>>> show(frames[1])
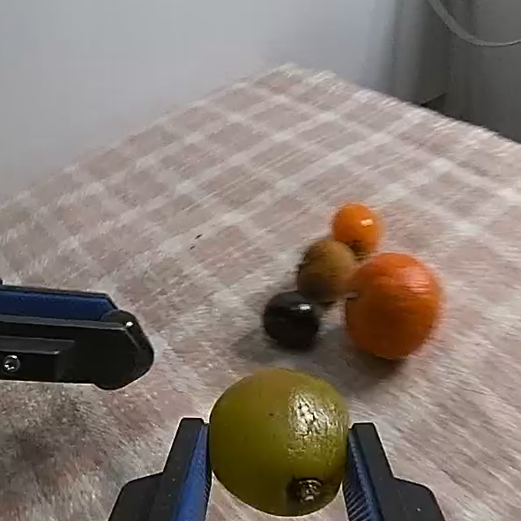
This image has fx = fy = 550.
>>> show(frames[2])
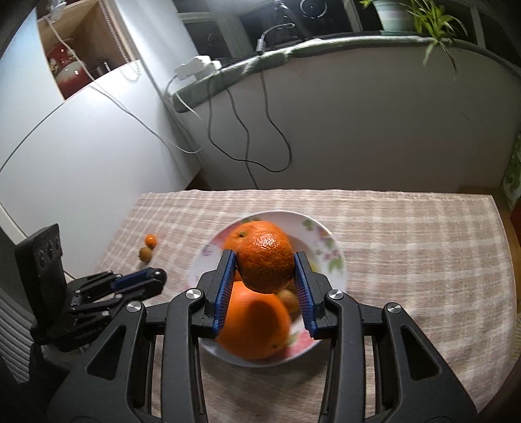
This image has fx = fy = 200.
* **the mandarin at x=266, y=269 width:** 1.3 inches.
